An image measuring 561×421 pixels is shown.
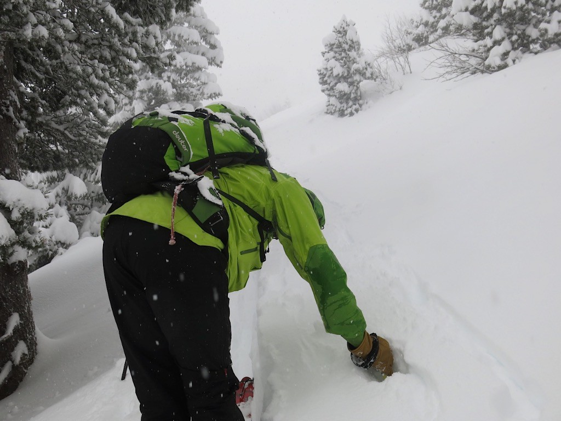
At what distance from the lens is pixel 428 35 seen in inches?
952

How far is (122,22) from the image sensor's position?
4.40 meters

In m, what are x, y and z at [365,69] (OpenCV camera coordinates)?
(5.85, -9.68, 23.48)

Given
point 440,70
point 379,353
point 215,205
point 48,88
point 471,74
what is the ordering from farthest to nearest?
1. point 440,70
2. point 471,74
3. point 48,88
4. point 379,353
5. point 215,205

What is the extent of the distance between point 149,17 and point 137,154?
4.43 metres

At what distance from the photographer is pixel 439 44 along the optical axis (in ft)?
34.8

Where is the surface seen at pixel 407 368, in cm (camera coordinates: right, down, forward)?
(81, 101, 219)

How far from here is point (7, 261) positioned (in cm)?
309

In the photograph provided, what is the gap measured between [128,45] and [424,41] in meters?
25.6

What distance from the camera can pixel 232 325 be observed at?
11.4 ft

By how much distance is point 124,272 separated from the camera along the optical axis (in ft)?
5.24

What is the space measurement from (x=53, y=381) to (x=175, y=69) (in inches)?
480

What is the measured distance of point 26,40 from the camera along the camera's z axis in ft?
11.3

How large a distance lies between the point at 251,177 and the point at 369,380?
4.97 feet

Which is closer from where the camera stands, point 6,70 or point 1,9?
point 1,9

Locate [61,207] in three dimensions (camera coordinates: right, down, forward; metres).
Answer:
(-4.81, -0.07, 7.50)

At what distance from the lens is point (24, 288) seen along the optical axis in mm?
3863

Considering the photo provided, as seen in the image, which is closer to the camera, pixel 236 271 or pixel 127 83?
pixel 236 271

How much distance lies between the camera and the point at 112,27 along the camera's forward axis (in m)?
4.36

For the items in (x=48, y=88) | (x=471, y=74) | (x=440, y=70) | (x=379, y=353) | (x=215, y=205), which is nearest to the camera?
(x=215, y=205)

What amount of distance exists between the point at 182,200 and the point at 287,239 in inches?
25.0

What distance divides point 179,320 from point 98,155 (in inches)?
193

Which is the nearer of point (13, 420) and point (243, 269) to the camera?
point (243, 269)
